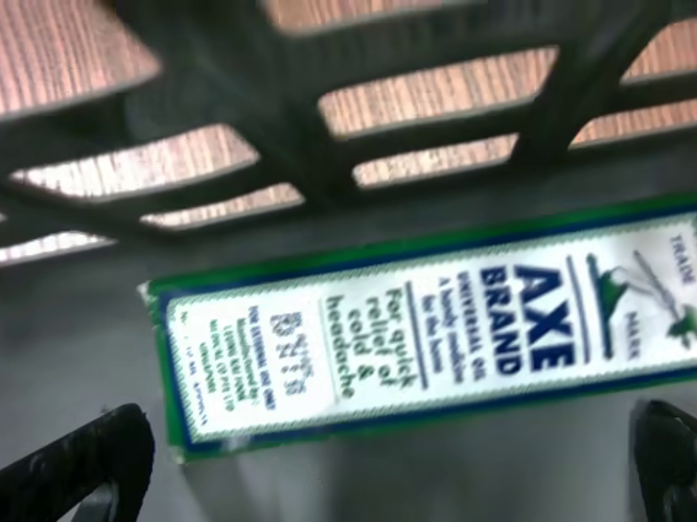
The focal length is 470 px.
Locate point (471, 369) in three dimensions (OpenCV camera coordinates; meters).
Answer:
(0.019, 0.017, 0.073)

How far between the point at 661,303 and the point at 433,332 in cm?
3.5

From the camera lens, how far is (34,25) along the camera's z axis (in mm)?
142

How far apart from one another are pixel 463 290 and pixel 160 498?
0.09m

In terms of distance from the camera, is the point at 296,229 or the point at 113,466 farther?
the point at 296,229

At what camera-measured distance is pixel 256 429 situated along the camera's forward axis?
79 millimetres

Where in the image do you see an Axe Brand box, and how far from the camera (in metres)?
[455,326], 0.073 metres

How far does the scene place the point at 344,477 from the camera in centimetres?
10.3

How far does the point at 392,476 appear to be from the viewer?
0.10 m

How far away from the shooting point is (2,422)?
0.12 metres

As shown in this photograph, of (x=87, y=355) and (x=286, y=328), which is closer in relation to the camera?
(x=286, y=328)

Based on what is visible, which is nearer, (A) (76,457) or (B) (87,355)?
(A) (76,457)

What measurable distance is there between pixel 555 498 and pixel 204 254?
0.09 metres

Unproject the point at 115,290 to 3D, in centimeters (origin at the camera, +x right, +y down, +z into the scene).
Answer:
(-5.2, 0.7, 11.2)

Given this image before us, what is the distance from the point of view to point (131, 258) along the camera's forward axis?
111 mm

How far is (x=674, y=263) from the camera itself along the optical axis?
0.221ft

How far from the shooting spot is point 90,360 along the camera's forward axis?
11.3 cm

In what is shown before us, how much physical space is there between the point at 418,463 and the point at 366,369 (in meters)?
0.04
